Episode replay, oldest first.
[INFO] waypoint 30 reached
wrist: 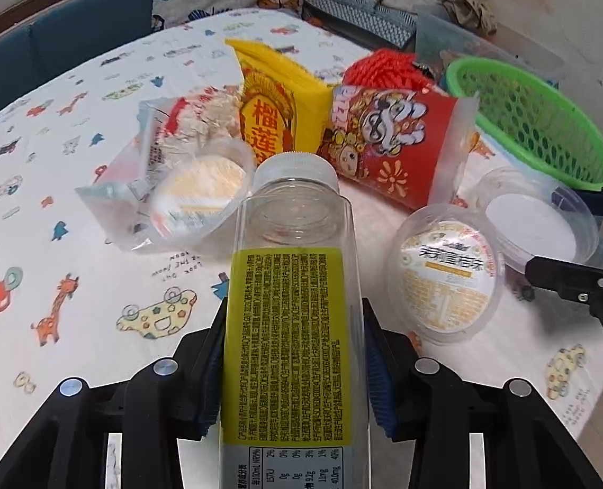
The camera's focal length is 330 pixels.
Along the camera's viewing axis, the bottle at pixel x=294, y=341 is 9 centimetres out.
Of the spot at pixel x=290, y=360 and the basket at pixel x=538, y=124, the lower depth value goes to the spot at pixel x=290, y=360.
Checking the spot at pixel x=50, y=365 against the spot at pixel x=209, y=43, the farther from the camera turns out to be the spot at pixel x=209, y=43.
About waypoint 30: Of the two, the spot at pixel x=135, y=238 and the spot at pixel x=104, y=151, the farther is the spot at pixel x=104, y=151.
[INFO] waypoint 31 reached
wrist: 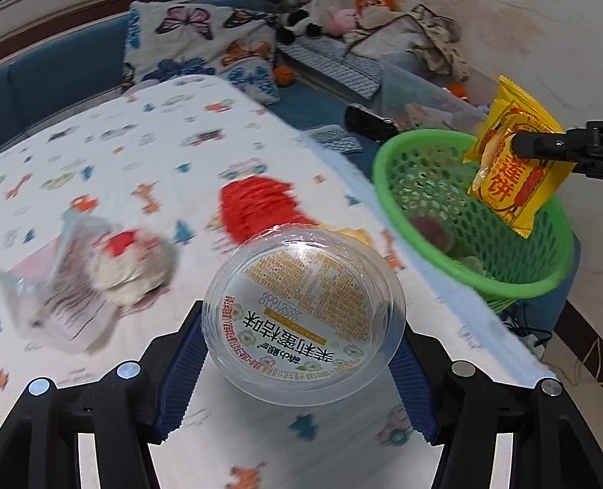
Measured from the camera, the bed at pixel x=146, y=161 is 34 centimetres away.
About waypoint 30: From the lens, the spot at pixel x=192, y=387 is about 7 centimetres away.
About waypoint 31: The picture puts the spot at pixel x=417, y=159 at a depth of 42 centimetres.
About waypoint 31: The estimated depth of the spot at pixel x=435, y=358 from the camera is 8 centimetres.
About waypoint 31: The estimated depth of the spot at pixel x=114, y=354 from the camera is 20 centimetres.
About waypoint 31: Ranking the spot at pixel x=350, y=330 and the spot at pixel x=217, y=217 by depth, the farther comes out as the spot at pixel x=217, y=217.
